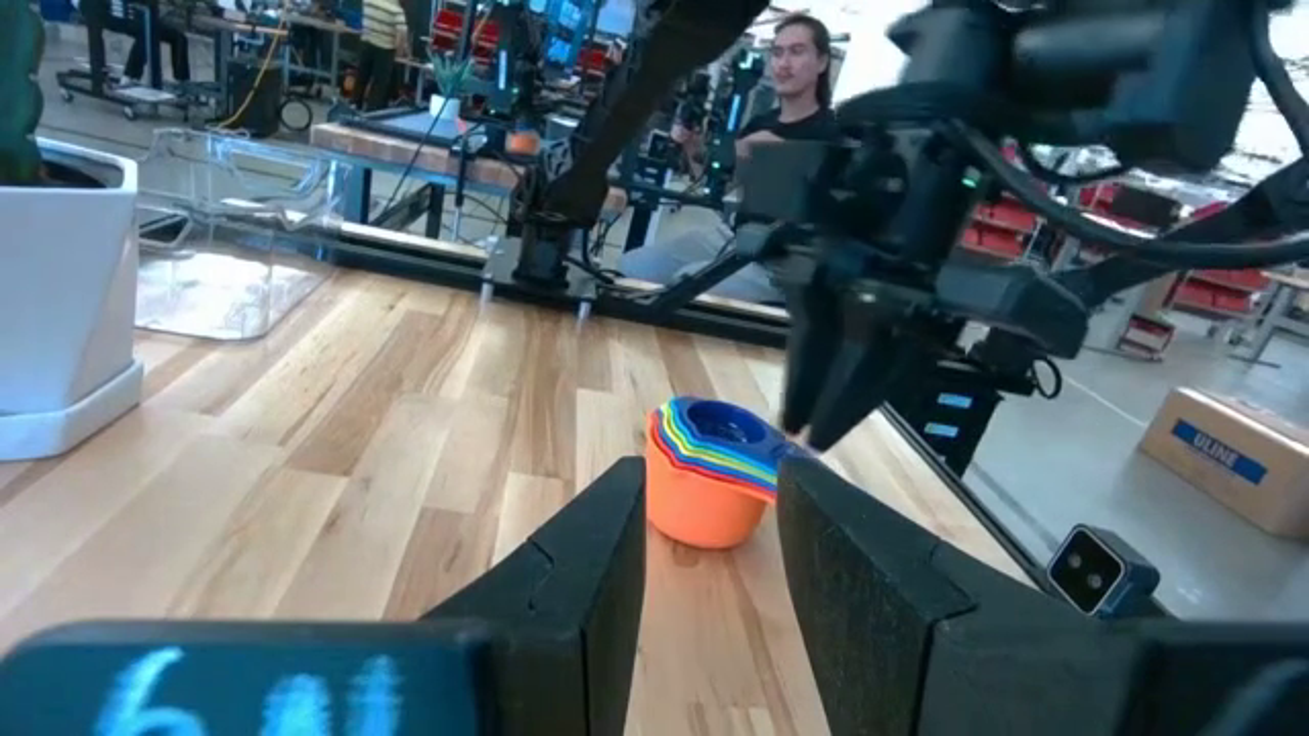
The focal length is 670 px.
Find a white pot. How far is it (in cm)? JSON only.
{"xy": [70, 371], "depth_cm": 33.2}
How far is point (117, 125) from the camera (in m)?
3.60
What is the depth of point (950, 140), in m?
0.28
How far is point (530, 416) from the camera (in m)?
0.50
